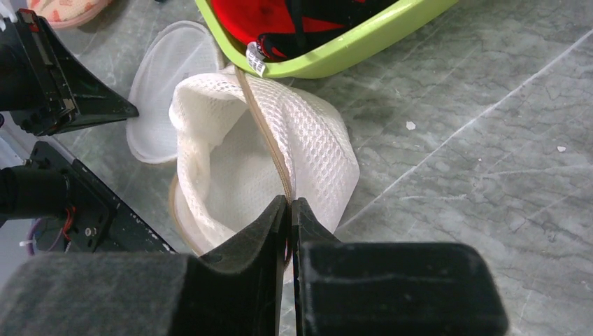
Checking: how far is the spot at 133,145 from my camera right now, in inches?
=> 13.9 inches
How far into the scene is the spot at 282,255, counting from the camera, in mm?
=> 105 millimetres
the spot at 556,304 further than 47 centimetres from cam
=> no
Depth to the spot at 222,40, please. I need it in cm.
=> 22.2 centimetres
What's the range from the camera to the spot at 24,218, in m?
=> 0.356 metres
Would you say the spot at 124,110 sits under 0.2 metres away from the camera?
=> no
